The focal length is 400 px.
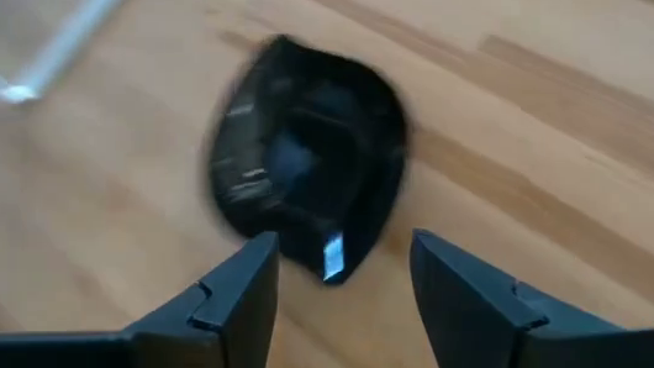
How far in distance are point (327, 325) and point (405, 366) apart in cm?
3.5

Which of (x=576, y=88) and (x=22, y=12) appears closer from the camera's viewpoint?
(x=576, y=88)

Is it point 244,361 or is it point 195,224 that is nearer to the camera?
point 244,361

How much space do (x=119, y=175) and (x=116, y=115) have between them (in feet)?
0.115

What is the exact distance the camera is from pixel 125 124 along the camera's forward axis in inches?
8.31

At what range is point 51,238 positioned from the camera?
202 millimetres

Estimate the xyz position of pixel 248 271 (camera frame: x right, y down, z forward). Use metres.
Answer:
(-0.016, 0.017, 0.079)

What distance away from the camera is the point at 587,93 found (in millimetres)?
178

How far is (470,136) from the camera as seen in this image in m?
0.181

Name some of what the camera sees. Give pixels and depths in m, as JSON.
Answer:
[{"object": "small glossy black plate", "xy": [306, 158], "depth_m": 0.172}]

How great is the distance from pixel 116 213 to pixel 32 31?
139 mm

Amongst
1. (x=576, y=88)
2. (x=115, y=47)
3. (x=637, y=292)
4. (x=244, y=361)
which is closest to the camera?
(x=244, y=361)

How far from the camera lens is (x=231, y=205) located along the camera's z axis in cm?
17.3

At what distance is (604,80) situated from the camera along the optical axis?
178 mm

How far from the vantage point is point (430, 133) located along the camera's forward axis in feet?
0.605

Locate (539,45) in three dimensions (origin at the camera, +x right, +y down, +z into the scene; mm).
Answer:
(98, -64, 186)

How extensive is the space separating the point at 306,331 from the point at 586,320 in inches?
4.99

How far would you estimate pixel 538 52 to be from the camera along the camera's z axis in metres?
0.186
